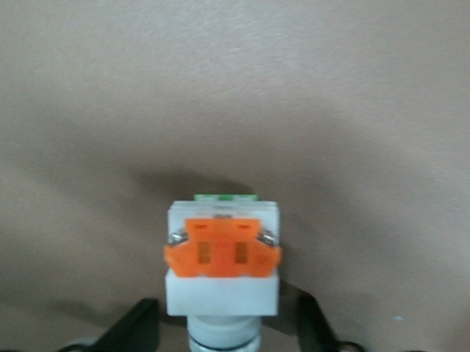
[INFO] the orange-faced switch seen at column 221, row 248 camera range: 12 centimetres
